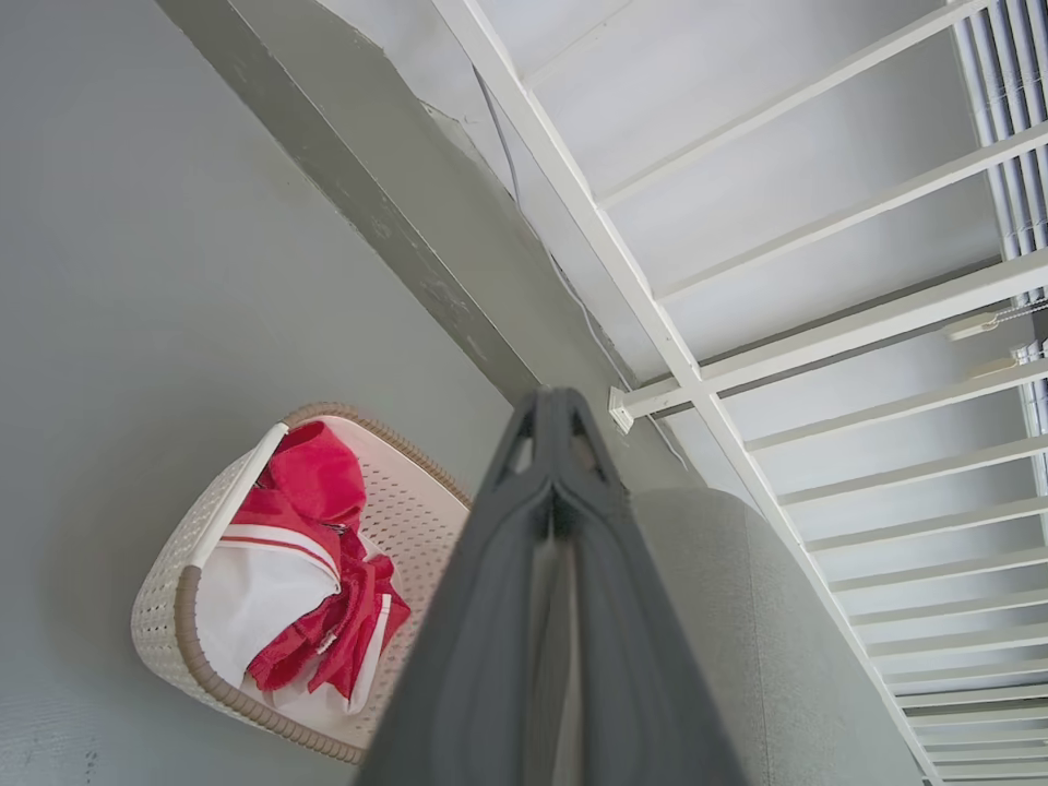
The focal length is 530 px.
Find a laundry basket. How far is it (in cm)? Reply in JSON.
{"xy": [418, 505], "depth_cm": 53.5}
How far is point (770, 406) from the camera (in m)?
1.20
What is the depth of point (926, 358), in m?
1.03
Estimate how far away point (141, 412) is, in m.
0.44
